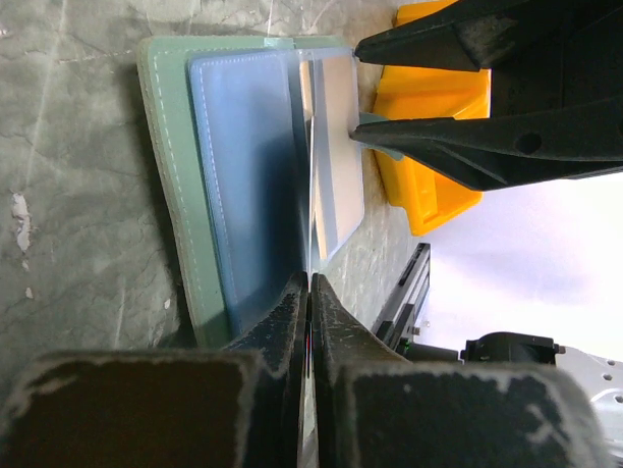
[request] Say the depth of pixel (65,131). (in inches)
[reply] 3.3 in.
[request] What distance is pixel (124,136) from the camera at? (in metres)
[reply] 0.098 m.
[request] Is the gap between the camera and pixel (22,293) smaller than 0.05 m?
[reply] No.
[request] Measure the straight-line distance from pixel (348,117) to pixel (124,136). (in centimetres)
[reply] 12.0 cm.
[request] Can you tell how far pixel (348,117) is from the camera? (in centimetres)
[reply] 19.4 cm.
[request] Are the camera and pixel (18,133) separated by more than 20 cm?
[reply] No.
